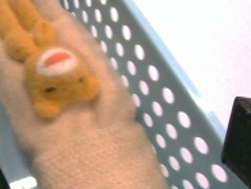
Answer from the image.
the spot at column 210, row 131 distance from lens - 14.6 centimeters
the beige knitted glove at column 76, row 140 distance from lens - 16.3 centimeters
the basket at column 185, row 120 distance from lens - 15.8 centimeters
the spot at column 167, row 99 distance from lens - 16.5 centimeters
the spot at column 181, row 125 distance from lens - 16.2 centimeters
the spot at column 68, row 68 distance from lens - 16.1 centimeters
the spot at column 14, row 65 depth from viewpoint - 18.2 centimeters
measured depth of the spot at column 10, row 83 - 17.8 centimeters
